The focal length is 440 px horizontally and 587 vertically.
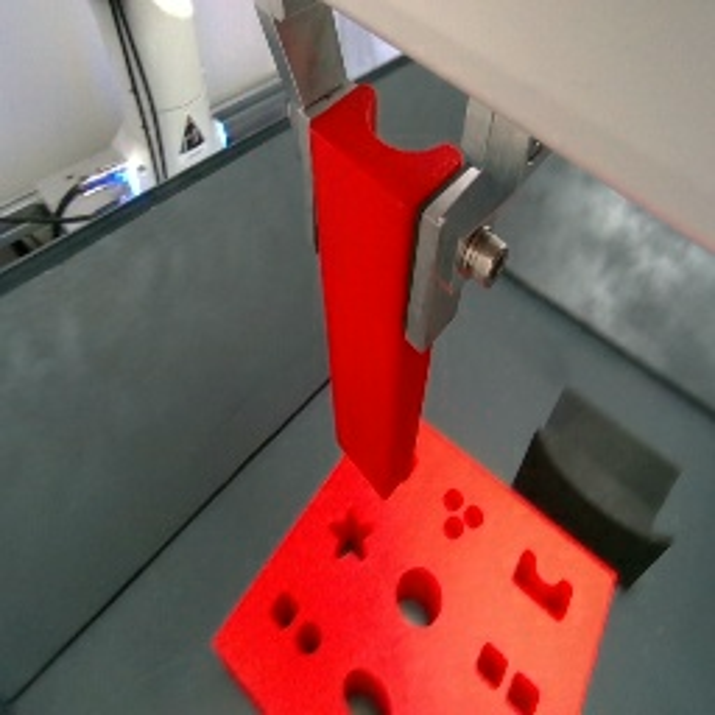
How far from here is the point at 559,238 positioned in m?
0.59

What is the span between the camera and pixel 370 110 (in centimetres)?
12.6

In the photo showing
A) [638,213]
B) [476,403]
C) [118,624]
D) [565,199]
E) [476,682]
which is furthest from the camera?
[565,199]

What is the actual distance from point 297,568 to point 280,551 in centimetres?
1.8

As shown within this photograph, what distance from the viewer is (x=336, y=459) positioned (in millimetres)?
463

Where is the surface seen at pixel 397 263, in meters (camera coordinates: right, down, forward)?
(0.013, -0.019, 0.117)

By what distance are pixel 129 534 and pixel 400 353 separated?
1.132 feet

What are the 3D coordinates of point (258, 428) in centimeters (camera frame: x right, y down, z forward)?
(-9.5, 5.4, 45.9)

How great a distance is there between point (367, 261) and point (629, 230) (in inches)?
21.92

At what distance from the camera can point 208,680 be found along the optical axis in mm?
351

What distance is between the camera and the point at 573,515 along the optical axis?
15.95 inches

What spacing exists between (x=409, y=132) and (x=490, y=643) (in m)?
0.47

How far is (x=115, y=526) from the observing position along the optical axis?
0.38 m

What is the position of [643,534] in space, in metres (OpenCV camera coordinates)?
(0.245, 0.109, 0.359)

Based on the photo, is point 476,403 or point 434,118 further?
point 434,118

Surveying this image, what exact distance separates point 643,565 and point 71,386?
1.643 ft

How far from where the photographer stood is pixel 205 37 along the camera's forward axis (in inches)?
34.71

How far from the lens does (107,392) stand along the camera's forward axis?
1.248 ft

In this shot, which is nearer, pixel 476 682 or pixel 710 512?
pixel 476 682

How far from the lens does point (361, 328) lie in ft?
0.50

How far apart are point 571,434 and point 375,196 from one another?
43.9 cm

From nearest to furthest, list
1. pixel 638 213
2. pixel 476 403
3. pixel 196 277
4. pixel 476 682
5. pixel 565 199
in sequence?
pixel 476 682
pixel 196 277
pixel 476 403
pixel 638 213
pixel 565 199
